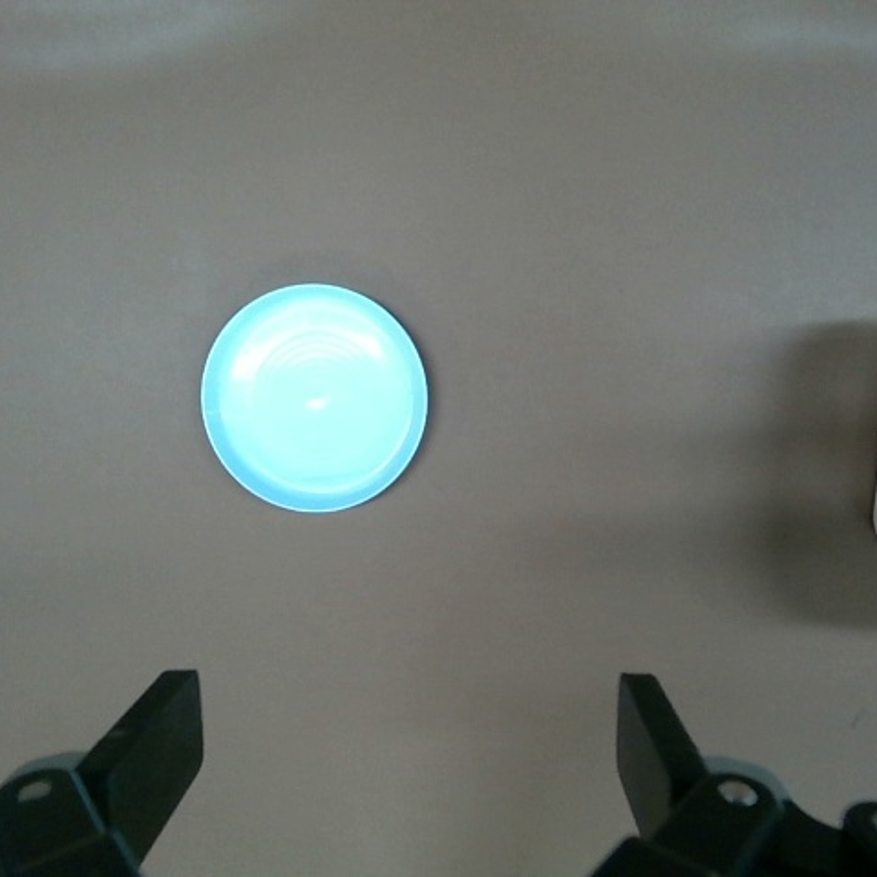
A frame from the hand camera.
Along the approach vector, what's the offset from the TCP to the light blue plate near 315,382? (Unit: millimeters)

About 428 mm.

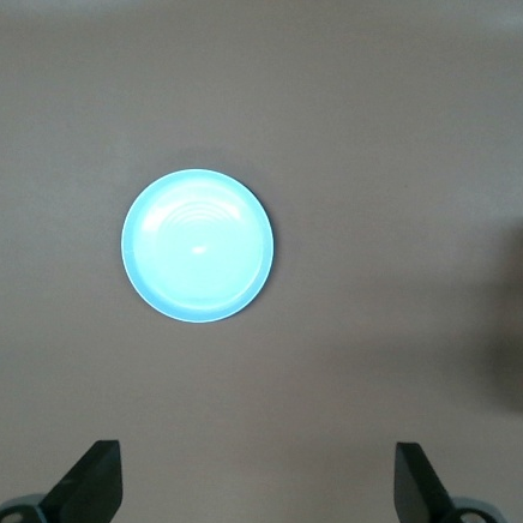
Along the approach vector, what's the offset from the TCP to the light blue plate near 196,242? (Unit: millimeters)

About 418 mm.

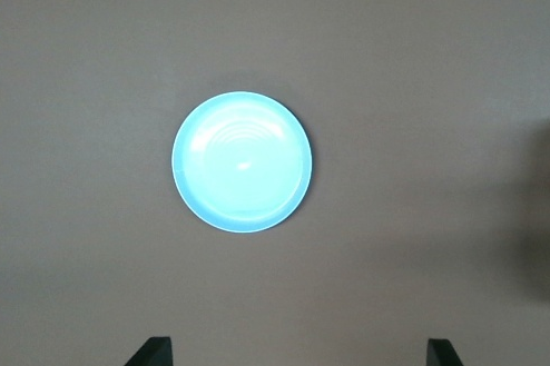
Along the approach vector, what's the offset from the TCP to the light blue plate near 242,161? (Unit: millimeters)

About 421 mm.

